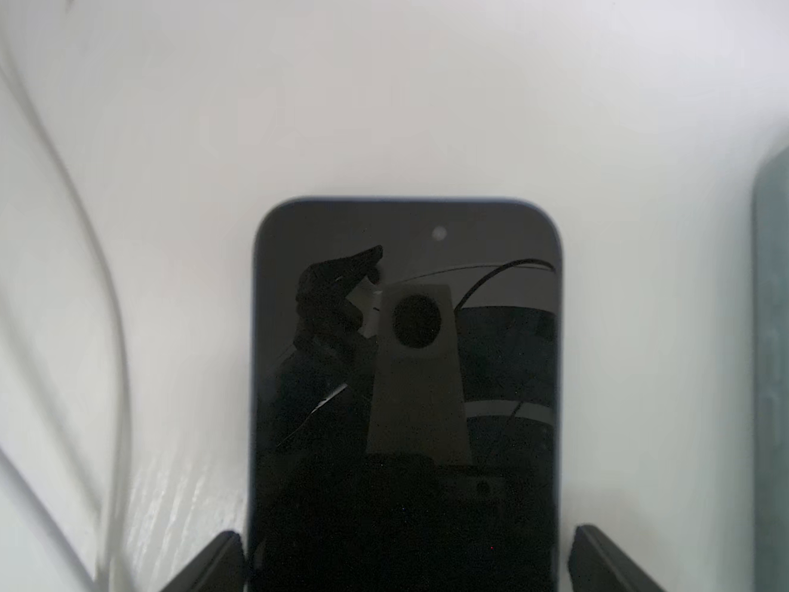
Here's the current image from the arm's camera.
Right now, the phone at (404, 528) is 0.7 cm from the gripper tips.
